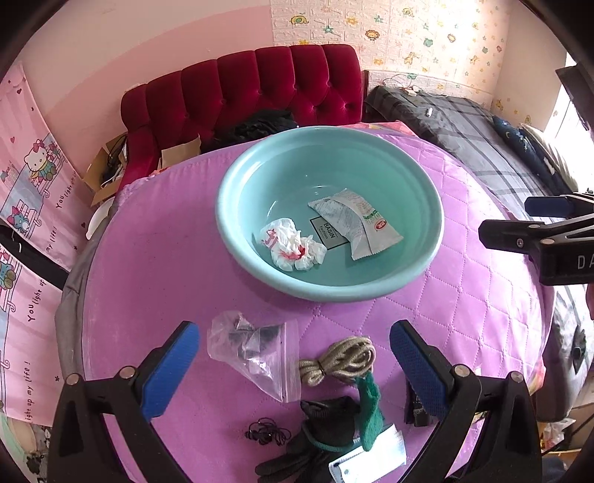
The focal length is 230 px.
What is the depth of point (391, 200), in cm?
31.3
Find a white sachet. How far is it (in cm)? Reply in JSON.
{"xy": [356, 227], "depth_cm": 28.3}
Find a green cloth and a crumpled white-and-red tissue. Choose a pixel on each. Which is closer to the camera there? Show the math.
Green cloth: pixel (369, 409), depth ≈ 16.1 cm
Crumpled white-and-red tissue: pixel (291, 249), depth ≈ 27.3 cm
Compare the depths: 16.1 < 27.3
Closer to the camera: green cloth
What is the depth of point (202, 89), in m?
0.787
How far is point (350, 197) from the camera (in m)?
0.312
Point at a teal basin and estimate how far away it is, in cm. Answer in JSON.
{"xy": [427, 193], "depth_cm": 24.3}
